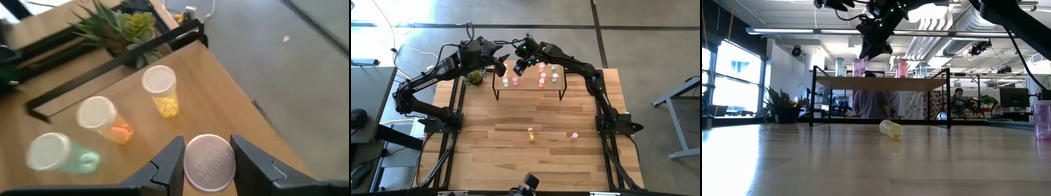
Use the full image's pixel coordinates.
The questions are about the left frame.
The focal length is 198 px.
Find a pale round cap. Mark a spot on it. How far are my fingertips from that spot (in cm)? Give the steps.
Where the fingertips would meet: pixel (209, 143), depth ≈ 10.9 cm
Pale round cap: pixel (208, 163), depth ≈ 9.3 cm
Forward = object depth − fingertip depth = 9.3 − 10.9 = -1.6 cm
Right of the fingertips ≈ -0.2 cm
Down from the fingertips ≈ 0.7 cm
Distance = √(forward² + right² + down²) = √((-1.6)² + (-0.2)² + 0.7²) = 1.8 cm
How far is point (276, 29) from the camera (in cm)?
152.5
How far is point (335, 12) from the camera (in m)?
1.574
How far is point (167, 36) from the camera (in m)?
0.210
